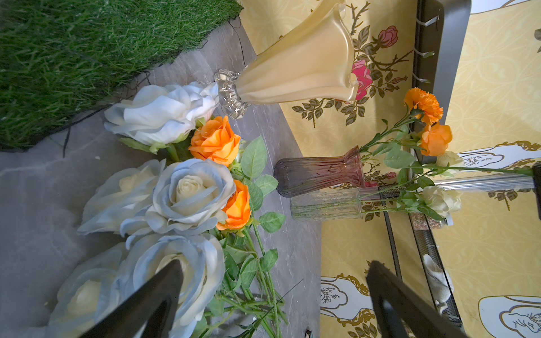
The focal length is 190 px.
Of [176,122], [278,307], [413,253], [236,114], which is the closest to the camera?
[176,122]

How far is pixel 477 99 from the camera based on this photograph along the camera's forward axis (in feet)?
1.808

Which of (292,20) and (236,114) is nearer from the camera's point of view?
(236,114)

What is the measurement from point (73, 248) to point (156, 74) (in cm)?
19.5

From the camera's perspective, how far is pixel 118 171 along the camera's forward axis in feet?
0.621

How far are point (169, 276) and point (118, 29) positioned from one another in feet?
0.781

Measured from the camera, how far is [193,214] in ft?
0.529

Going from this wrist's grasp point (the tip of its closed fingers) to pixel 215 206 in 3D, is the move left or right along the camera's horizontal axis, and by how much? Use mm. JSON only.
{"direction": "left", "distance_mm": 53}

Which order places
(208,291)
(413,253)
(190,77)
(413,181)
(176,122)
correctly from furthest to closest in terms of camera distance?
(413,253) > (413,181) > (190,77) > (176,122) > (208,291)

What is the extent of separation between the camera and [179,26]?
0.270 meters

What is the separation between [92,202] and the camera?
0.161 meters

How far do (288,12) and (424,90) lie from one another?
37.5 cm

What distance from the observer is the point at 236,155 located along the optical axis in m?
0.282

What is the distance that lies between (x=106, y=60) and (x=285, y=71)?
0.212 meters

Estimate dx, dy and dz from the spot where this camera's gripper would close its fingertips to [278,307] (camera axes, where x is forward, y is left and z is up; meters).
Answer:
(0.324, -0.015, -0.249)

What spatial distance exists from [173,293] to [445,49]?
50.5 cm

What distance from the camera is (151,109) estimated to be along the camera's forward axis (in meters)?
0.161

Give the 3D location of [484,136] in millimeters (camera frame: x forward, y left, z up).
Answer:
(631, -716, 87)

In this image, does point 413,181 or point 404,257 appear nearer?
point 413,181

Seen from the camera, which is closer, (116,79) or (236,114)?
(116,79)

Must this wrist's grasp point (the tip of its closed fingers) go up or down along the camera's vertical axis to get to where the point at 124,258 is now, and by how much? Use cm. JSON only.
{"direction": "down", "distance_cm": 2.2}

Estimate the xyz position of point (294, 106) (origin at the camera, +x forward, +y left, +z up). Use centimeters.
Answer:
(66.6, -8.2, 19.2)

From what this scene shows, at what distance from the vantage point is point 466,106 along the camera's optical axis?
1.871 ft

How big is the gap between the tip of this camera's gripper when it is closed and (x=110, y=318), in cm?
6.3

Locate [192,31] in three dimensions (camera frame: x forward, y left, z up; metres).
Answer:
(0.291, 0.122, 0.192)

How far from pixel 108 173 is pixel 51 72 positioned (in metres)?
0.084

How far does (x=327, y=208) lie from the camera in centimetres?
53.7
